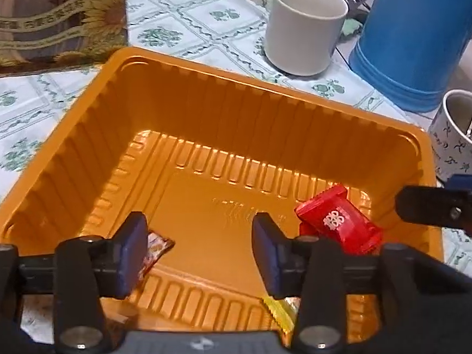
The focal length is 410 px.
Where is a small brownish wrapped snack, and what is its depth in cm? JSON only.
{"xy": [158, 250], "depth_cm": 27.1}
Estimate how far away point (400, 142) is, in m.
0.306
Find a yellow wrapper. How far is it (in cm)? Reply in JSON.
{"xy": [280, 314], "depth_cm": 24.7}
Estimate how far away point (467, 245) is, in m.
0.299
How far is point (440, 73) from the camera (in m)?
0.404
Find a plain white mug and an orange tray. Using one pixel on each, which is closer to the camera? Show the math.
Plain white mug: at (302, 25), depth: about 39.6 cm
Orange tray: at (158, 83), depth: about 34.0 cm
Comparison: 34.0 < 39.6
Closer: orange tray
